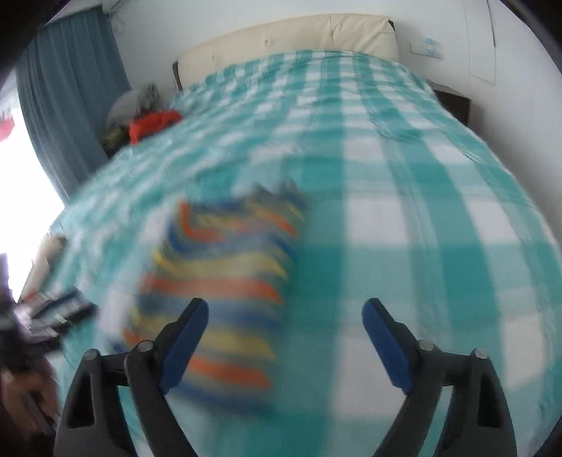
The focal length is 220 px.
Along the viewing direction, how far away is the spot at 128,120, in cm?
Around 137.0 cm.
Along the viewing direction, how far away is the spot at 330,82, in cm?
Around 76.8 cm.
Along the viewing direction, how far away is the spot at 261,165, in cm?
Around 34.5 cm.
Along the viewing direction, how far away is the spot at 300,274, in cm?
Around 20.8 cm.
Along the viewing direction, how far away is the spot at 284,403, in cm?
Around 13.5 cm.
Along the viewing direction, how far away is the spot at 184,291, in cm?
Around 21.1 cm.
